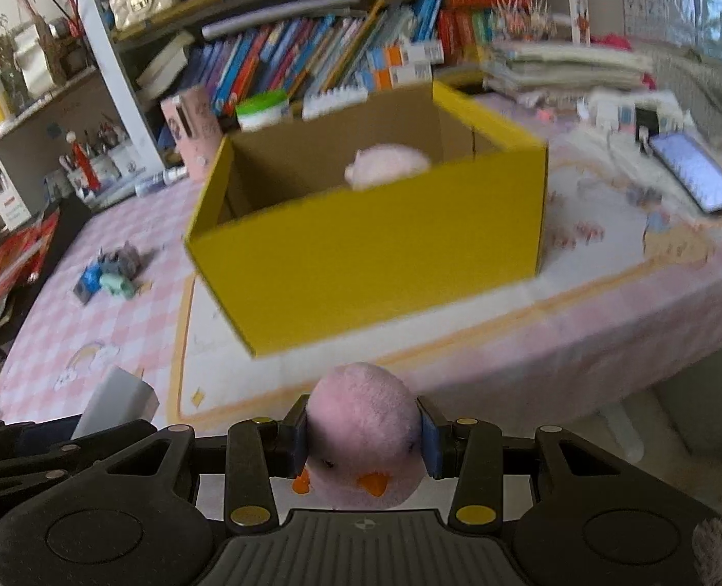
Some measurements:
Point x=218, y=222 is how far from the camera?
287 millimeters
The pink plush chick located at x=361, y=429 is how far from the camera?
109 millimeters
The box located at x=376, y=260 is how far from the camera?
261 millimeters
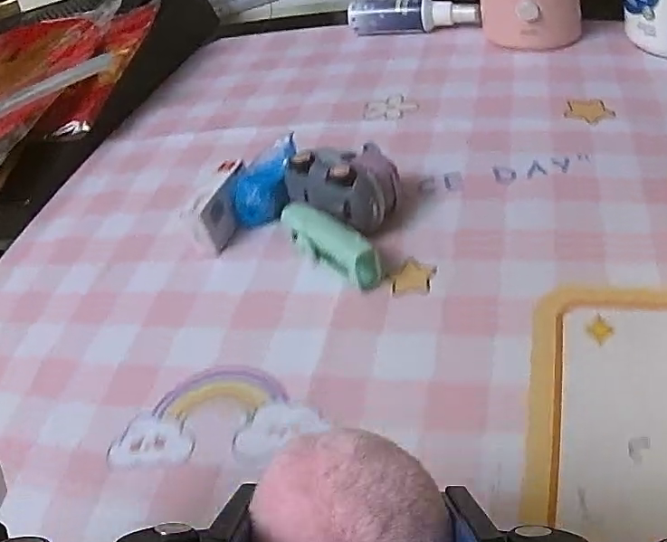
The pink plush chick located at x=346, y=537 is how far from the camera?
108 millimeters
Point x=533, y=335 is how far from the camera?
302 millimeters
Point x=42, y=499 is how far from the camera?
284 millimeters
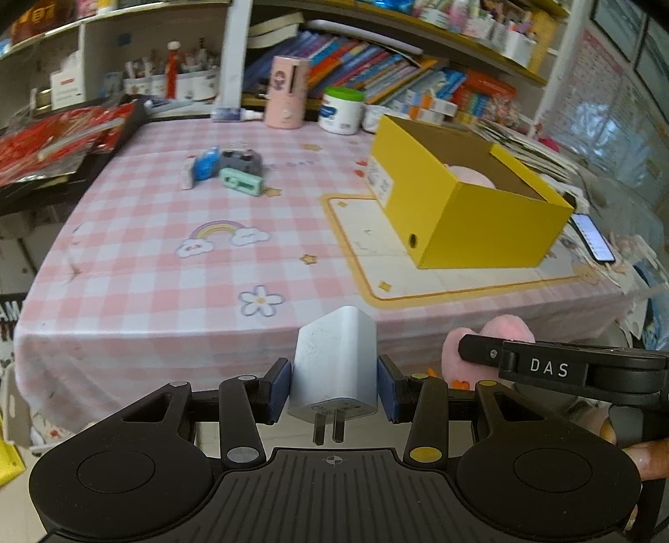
The phone located at x=594, y=238 is how far from the camera?
563 millimeters
Point x=597, y=201 is how far from the camera?
1194 millimeters
Point x=414, y=323 is how far from the camera?
316 millimeters
